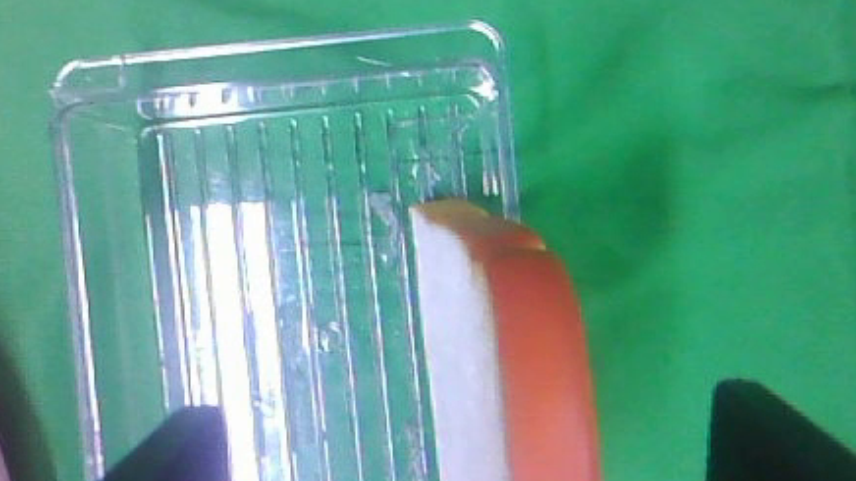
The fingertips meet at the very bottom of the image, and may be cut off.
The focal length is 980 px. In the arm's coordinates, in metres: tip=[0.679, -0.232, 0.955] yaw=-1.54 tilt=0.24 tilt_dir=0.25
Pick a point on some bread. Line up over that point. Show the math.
Bread: pixel (501, 320)
Where the gripper would land: (465, 288)
Gap right in the picture ≈ 0.008 m
Gap up in the picture ≈ -0.003 m
Picture right, in the arm's axes = (cos(yaw), sin(yaw)) = (cos(-1.54), sin(-1.54)) = (0.031, -1.000)
Picture up, in the arm's axes = (-sin(yaw), cos(yaw)) = (1.000, 0.031)
Move = gap right · picture right + gap up · picture up = 0.008 · (0.031, -1.000) + (-0.003) · (1.000, 0.031) = (-0.003, -0.008) m
New position = tip + move = (0.679, -0.232) + (-0.003, -0.008) = (0.676, -0.240) m
Distance to move = √((-0.003)² + (-0.008)²) = 0.009 m
Lined up before the move (within 0.02 m)? 0.009 < 0.02, so yes
